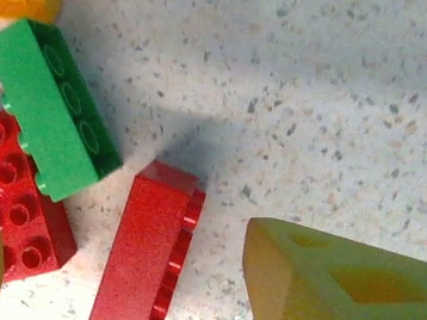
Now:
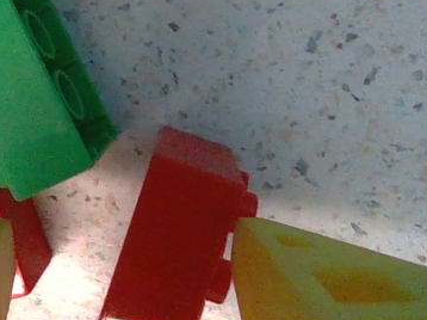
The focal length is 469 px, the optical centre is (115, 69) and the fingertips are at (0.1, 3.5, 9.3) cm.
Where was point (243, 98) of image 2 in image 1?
[206, 142]
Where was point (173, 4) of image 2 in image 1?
[160, 78]
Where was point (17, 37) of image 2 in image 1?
[56, 100]
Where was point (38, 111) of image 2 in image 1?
[67, 147]
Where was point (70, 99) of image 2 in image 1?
[90, 140]
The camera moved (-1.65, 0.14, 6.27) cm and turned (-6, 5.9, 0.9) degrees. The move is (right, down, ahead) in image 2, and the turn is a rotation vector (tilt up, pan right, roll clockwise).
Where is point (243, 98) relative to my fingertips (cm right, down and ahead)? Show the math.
Match in image 1: (206, 142)
Lens distortion: small
Corrected for the turn = (206, 142) rotated by (6, -5.9, -0.9) degrees = (157, 91)
Disparity in x = 157 - 243 = -86 px
Pixels from centre = 157 - 115 = 42 px
Depth = (focal length · move right - pixels from centre · move ahead) / disparity = (469 · (-1.65) - 42 · 6.27) / (-86) = (-773.85 - 263.34) / (-86) = -1037.19 / (-86) = 12.1 cm
Right of the camera = (x - centre x) · depth / focal length = (243 - 115) · 12.1 / 469 = 3.3 cm
Down from the camera = (y - centre y) · depth / focal length = (98 - 69) · 12.1 / 469 = 0.7 cm
From the fingertips = (right, down, depth) - fingertips = (3.3, 0.7, 12.1) - (0.1, 3.5, 9.3) = (3.2, -2.8, 2.8) cm
Between the fingers? no
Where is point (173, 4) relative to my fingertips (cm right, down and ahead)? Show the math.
Match in image 1: (160, 78)
Lens distortion: small
Corrected for the turn = (160, 78) rotated by (6, -5.9, -0.9) degrees = (111, 28)
Disparity in x = 111 - 173 = -62 px
Pixels from centre = 111 - 115 = -4 px
Depth = (focal length · move right - pixels from centre · move ahead) / disparity = (469 · (-1.65) - (-4) · 6.27) / (-62) = (-773.85 - (-25.08)) / (-62) = -748.77 / (-62) = 12.1 cm
Right of the camera = (x - centre x) · depth / focal length = (173 - 115) · 12.1 / 469 = 1.5 cm
Down from the camera = (y - centre y) · depth / focal length = (4 - 69) · 12.1 / 469 = -1.7 cm
From the fingertips = (right, down, depth) - fingertips = (1.5, -1.7, 12.1) - (0.1, 3.5, 9.3) = (1.4, -5.2, 2.8) cm
Between the fingers? no
